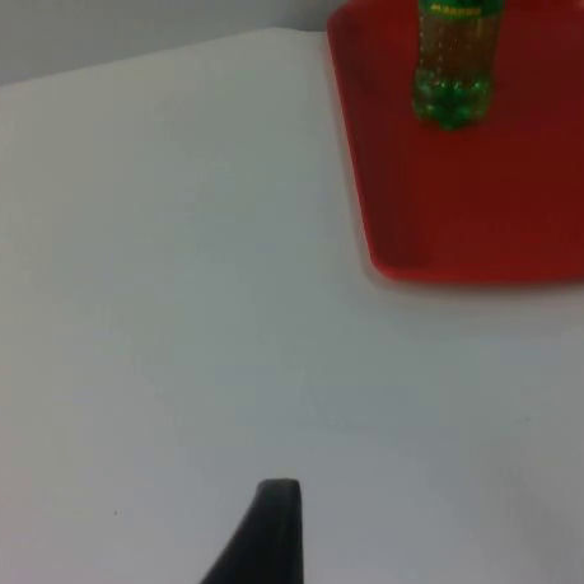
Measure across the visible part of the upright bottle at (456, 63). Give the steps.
True span ≈ 5.6 cm
Edges: (417, 61), (492, 65)
Span in the image = √((492 - 417)² + (65 - 61)²) = 75 px
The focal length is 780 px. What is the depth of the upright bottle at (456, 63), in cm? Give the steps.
Distance = focal length × true span / span in the image = 780 × 5.6 / 75 = 58.2 cm
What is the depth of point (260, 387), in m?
0.480
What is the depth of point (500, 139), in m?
0.613
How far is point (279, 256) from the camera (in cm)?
55.0
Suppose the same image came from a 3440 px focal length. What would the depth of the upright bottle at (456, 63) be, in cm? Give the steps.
Distance = focal length × true span / span in the image = 3440 × 5.6 / 75 = 256.9 cm
